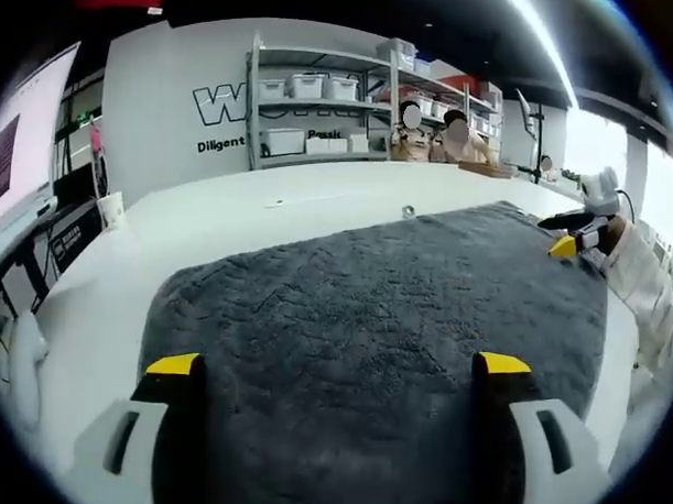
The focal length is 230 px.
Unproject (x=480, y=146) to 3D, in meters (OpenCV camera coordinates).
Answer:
(1.226, -0.900, 1.560)

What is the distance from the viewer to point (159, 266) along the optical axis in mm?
226

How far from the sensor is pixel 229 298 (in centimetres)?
17.4

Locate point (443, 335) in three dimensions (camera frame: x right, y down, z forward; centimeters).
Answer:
(7.4, 5.7, 14.3)

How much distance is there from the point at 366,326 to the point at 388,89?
3377mm

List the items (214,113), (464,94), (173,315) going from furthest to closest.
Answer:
1. (464,94)
2. (214,113)
3. (173,315)

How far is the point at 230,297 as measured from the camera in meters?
0.17

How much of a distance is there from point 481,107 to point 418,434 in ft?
16.03

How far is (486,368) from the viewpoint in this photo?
0.08m

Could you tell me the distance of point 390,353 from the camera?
5.19 inches

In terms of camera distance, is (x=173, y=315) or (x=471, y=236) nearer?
(x=173, y=315)

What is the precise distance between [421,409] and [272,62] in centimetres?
278.3

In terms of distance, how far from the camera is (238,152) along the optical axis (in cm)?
224.8

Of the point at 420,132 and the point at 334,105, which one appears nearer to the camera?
the point at 420,132

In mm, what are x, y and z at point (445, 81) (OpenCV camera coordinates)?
(2036, -3192, 3139)

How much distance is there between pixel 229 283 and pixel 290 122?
2701 mm

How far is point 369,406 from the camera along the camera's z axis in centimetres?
10.0

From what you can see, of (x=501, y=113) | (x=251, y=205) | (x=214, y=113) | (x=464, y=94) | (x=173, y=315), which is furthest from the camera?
(x=501, y=113)

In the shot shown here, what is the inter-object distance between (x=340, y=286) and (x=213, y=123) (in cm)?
262.9

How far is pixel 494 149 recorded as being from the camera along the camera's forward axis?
11.748 ft

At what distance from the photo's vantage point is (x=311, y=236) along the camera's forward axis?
0.955 feet

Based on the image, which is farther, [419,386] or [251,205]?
[251,205]

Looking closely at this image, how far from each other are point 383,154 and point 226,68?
2.10 meters
